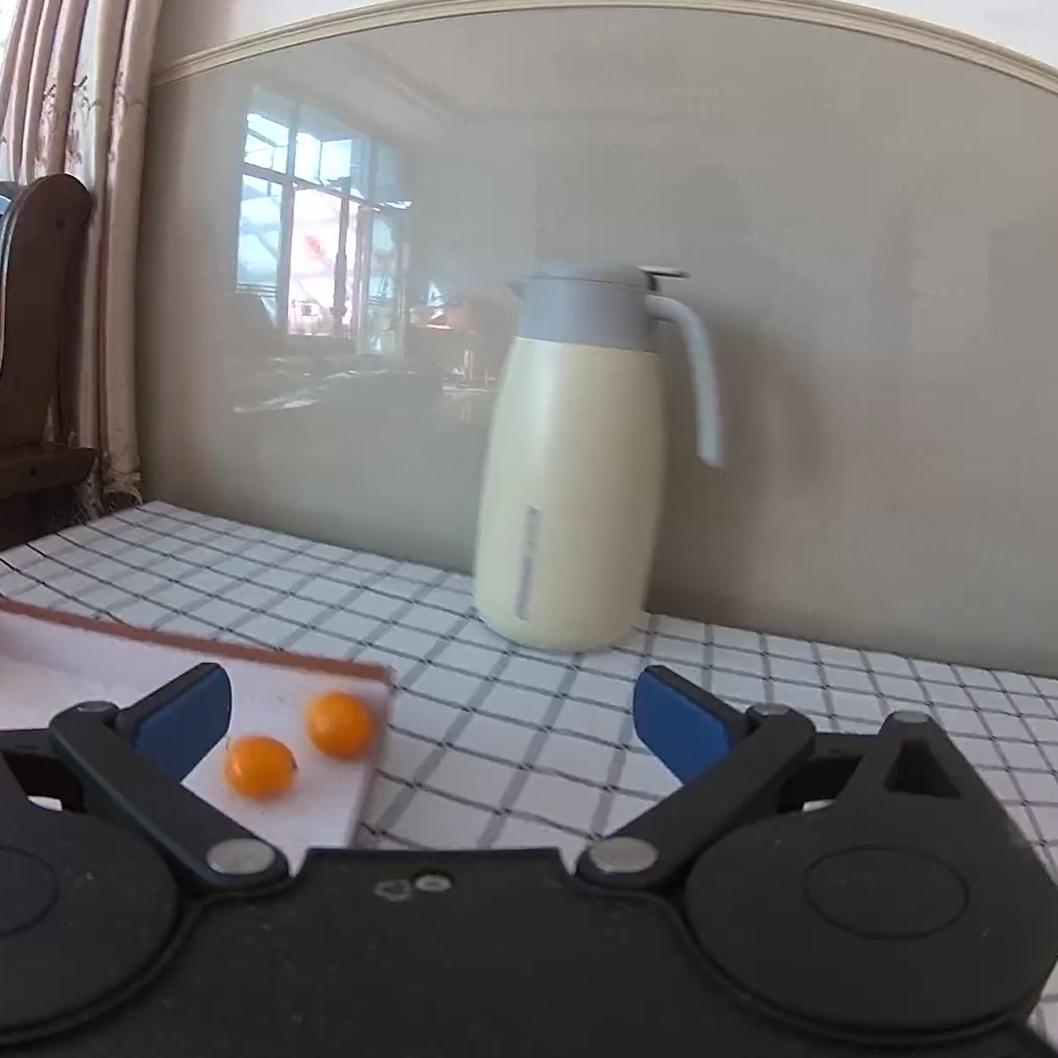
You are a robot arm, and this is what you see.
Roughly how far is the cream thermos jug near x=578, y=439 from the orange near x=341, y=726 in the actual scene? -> 0.235 meters.
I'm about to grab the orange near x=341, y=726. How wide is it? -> 0.036 meters.
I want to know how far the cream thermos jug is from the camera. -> 0.420 meters.
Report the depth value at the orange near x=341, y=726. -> 0.320 meters.
